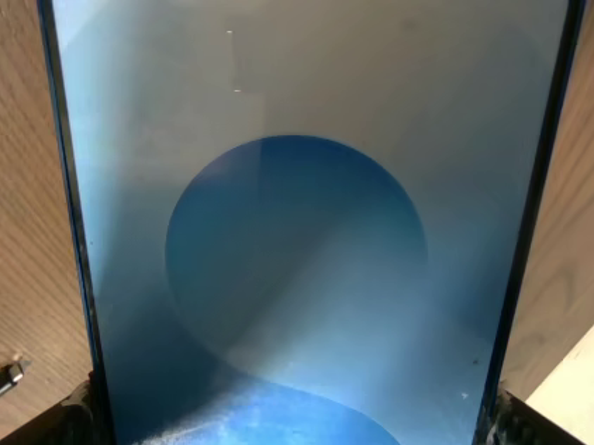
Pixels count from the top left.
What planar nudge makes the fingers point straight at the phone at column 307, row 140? right: 0.003 m / up: 0.057 m
